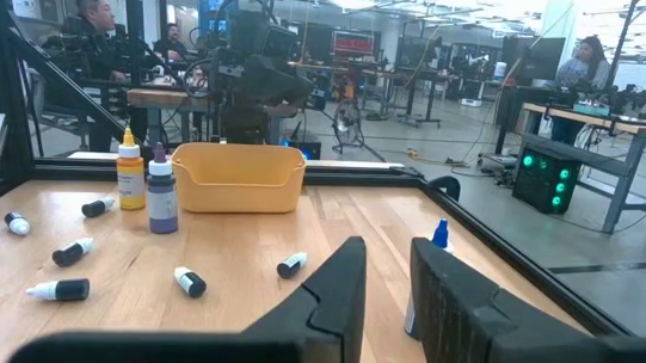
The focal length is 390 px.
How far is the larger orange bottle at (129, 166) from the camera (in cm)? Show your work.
Physical span ≈ 11.9 cm
Edges: (128, 128), (132, 209)
Span in pixels = √((132 − 128)² + (209 − 128)²) = 81 px
Depth = focal length × physical span / span in pixels = 390 × 11.9 / 81 = 57.3 cm
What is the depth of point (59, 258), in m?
0.413
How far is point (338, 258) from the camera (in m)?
0.090
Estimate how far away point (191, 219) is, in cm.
57.2
